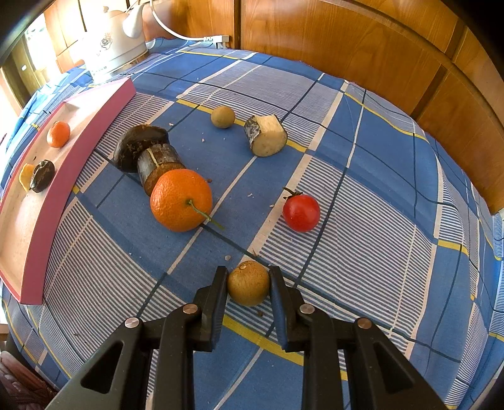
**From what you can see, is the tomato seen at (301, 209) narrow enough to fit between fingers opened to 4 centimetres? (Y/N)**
Y

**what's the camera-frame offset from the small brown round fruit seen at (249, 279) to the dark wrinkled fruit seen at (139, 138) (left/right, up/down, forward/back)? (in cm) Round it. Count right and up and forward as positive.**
-8, +9, +1

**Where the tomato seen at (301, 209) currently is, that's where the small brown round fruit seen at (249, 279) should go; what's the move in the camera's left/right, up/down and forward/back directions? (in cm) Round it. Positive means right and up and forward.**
+3, +4, +2

